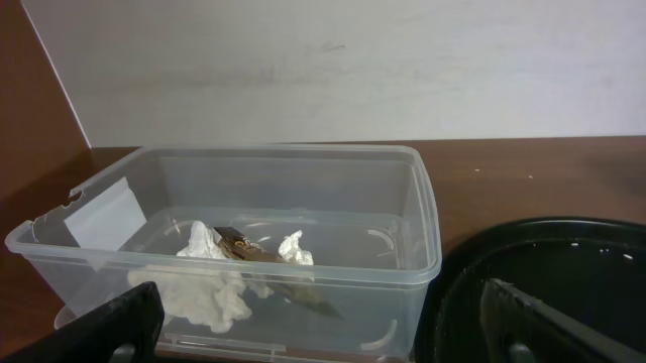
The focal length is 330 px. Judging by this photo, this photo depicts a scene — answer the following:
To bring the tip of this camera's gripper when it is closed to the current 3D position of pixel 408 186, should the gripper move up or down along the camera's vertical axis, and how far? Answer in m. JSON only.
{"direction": "up", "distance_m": 0.030}

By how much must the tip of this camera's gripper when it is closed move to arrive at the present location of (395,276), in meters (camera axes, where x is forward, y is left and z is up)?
(0.097, -0.043, -0.022)

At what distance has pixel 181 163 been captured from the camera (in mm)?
390

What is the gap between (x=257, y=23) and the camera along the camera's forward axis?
0.541m

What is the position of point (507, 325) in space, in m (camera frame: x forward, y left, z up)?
(0.082, -0.047, -0.036)

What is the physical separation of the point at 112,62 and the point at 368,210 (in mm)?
550

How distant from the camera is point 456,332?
0.266 m

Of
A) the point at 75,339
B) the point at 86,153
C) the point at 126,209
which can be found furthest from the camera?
the point at 86,153

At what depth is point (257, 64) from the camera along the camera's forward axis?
573 millimetres

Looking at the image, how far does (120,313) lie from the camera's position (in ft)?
0.250

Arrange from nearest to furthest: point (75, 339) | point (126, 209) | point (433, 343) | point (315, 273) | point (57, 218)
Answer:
1. point (75, 339)
2. point (315, 273)
3. point (433, 343)
4. point (57, 218)
5. point (126, 209)

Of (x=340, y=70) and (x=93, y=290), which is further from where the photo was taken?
(x=340, y=70)

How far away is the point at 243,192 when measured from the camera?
0.396 meters

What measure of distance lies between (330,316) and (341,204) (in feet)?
0.566

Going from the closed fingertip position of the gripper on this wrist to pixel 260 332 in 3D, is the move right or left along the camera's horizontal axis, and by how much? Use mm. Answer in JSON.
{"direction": "left", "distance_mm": 50}

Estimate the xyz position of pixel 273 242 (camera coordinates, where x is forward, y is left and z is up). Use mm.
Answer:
(377, 58, -69)

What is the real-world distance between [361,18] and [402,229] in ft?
1.160

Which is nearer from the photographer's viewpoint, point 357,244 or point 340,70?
point 357,244

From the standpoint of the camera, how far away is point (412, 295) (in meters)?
0.200

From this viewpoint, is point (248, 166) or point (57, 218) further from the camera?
point (248, 166)

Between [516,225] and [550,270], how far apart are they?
0.055 m

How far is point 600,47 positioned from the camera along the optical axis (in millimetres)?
513

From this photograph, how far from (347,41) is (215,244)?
15.57 inches

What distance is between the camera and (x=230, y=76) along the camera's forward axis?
588 millimetres

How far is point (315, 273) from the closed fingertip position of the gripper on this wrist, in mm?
106

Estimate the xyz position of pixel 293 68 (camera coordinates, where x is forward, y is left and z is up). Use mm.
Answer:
(571, 53, 200)

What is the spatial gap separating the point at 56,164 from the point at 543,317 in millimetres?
775
